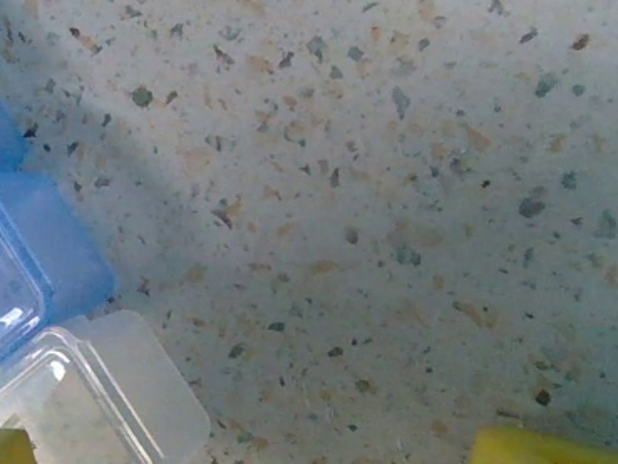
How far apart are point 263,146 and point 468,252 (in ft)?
0.113

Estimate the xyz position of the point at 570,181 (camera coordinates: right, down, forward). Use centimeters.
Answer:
(3.6, -0.7, 9.3)

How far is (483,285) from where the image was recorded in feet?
0.320

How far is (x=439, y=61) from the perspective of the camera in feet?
0.314

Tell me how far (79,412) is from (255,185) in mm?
43

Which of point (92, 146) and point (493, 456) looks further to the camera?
point (92, 146)

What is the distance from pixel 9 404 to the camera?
95 mm

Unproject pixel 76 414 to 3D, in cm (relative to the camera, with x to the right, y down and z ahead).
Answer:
(-3.4, 2.7, 9.3)

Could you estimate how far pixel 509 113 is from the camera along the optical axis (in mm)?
94

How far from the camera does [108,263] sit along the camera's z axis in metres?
0.111

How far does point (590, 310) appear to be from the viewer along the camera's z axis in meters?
0.094

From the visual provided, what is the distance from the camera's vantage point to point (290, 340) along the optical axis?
105mm

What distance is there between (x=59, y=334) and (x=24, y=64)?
0.051 meters

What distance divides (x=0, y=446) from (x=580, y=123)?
0.088 metres

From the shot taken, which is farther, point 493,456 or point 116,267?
point 116,267

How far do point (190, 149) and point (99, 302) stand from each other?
0.030 m

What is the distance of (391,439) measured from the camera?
10.3cm

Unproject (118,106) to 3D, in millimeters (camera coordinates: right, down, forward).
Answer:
(-32, -21, 108)

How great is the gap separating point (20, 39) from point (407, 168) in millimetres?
71

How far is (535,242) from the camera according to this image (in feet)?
0.312
